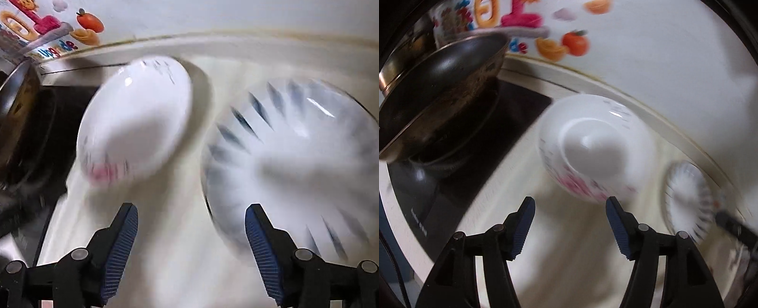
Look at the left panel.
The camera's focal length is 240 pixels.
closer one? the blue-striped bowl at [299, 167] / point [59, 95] the blue-striped bowl at [299, 167]
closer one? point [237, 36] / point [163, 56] point [237, 36]
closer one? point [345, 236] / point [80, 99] point [345, 236]
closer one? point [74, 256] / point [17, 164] point [74, 256]
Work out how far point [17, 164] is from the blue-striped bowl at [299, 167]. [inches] roughly 17.2 inches
